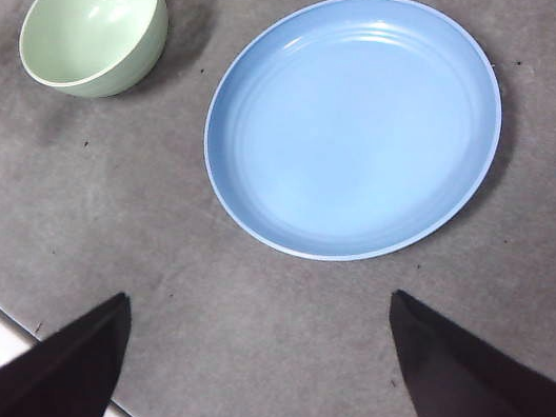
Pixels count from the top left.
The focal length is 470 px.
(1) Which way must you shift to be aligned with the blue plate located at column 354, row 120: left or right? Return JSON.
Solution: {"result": "right"}
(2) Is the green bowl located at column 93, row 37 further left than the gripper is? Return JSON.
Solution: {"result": true}
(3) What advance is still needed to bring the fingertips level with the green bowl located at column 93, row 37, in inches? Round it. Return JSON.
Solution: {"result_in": 15}
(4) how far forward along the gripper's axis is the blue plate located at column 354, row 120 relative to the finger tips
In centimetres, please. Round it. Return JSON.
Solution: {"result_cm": 24}
